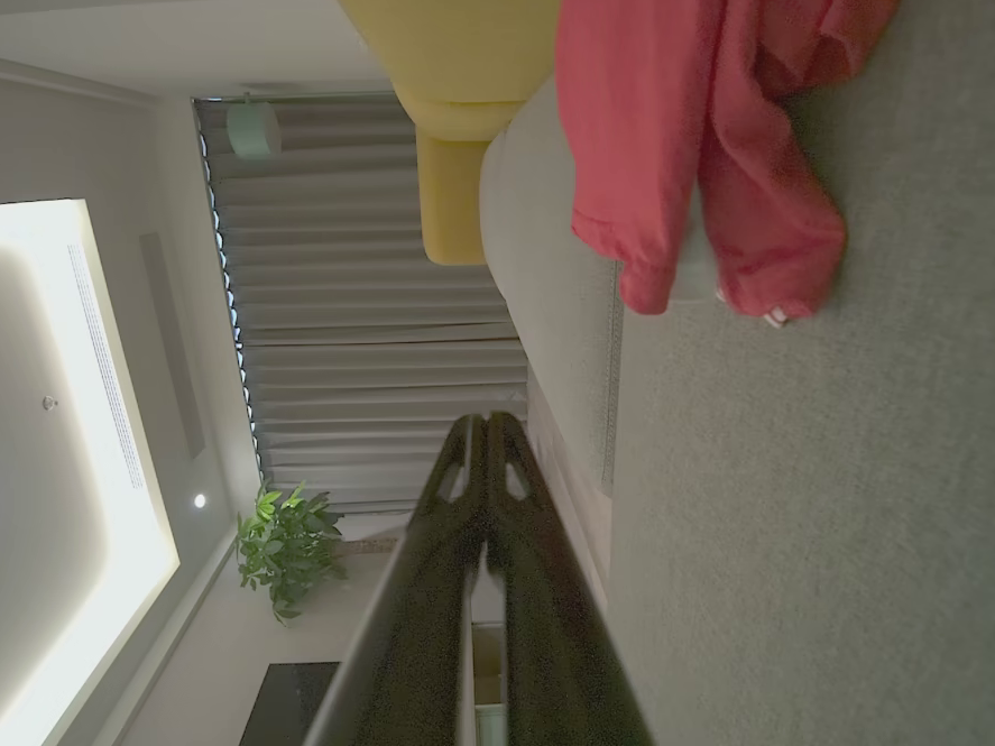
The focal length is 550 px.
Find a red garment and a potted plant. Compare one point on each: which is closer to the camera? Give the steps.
Red garment: pixel (711, 24), depth ≈ 14.8 cm
Potted plant: pixel (287, 536), depth ≈ 335.7 cm
Comparison: 14.8 < 335.7
Answer: red garment
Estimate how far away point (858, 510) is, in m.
0.156
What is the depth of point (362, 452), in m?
4.110
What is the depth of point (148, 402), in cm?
318.3
